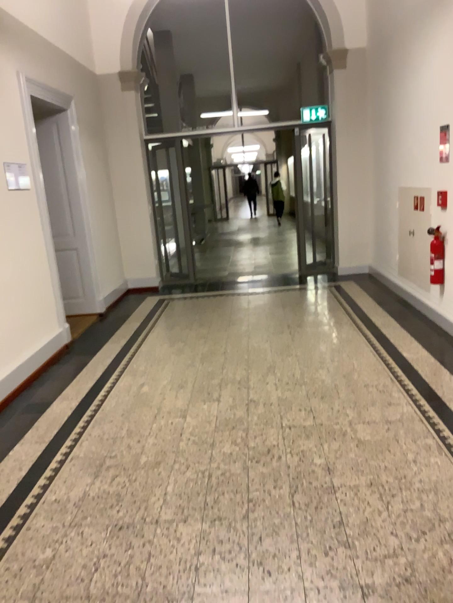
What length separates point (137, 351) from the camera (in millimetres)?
4617

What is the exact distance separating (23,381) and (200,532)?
2.43 m

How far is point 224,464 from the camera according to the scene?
2.67 meters

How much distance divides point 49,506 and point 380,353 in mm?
2742

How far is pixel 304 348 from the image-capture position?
438 centimetres

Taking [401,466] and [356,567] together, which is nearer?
[356,567]

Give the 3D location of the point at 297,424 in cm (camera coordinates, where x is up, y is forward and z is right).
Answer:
(-77, 300, 43)

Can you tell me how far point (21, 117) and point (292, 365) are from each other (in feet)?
10.0

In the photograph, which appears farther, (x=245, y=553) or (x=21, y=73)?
(x=21, y=73)

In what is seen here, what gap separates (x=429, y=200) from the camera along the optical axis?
4.82 m

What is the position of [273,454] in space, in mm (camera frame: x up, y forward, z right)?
(-854, 2703, 257)

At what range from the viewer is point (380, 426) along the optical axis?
2885 millimetres

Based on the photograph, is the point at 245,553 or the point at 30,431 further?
the point at 30,431

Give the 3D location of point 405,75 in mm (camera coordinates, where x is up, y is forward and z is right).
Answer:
(2120, 4883, 1739)

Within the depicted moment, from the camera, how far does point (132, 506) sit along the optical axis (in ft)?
7.77

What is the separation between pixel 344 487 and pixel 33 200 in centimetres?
337

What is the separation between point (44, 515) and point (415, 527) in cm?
164

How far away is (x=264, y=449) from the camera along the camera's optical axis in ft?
9.06

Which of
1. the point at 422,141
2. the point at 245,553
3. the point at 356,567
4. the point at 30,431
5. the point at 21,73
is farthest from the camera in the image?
the point at 422,141

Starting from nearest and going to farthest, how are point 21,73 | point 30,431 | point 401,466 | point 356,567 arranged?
1. point 356,567
2. point 401,466
3. point 30,431
4. point 21,73

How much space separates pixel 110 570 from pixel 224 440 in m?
1.06

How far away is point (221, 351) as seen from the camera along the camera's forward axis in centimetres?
451

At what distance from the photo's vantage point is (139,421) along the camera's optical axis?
3.22 meters
